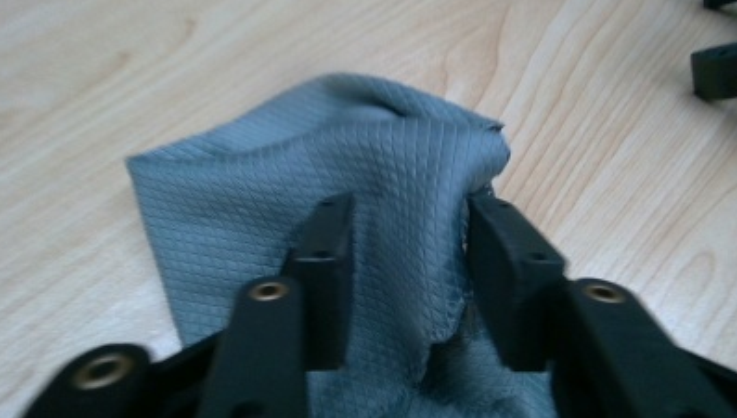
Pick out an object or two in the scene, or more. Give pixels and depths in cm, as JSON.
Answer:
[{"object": "grey cloth", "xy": [349, 168], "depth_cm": 10.5}]

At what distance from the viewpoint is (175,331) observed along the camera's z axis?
0.10 metres

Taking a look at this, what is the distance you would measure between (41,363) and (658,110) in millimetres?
250

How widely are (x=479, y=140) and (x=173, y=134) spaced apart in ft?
0.38

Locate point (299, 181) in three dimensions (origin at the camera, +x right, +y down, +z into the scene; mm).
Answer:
(-18, -7, 107)

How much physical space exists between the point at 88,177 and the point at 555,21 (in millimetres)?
223

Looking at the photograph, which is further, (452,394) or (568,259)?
(568,259)

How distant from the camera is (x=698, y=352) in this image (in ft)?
0.42

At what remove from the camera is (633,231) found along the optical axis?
0.15 meters

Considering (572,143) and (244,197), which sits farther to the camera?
(572,143)

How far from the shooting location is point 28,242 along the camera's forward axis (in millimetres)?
130

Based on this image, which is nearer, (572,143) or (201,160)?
(201,160)

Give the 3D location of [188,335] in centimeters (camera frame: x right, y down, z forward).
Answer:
(-4.5, 3.1, 10.0)

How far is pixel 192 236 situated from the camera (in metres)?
0.11

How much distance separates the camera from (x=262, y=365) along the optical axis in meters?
0.05

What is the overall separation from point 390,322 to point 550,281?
41 millimetres

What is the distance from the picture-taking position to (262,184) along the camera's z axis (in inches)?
4.20

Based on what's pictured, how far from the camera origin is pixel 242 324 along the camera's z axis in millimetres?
62
